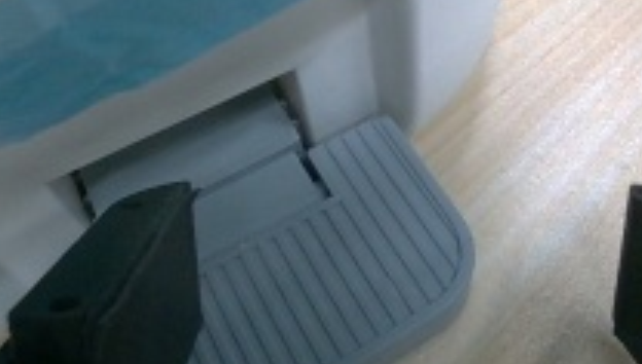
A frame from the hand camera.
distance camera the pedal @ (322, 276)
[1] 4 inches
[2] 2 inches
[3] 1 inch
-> 1
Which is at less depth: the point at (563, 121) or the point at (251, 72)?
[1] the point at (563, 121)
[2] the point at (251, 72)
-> 2
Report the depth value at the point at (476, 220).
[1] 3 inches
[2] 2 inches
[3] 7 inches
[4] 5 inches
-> 4
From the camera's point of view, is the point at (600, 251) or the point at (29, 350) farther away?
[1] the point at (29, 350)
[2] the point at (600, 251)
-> 2
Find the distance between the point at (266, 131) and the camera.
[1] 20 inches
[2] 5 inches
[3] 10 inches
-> 2
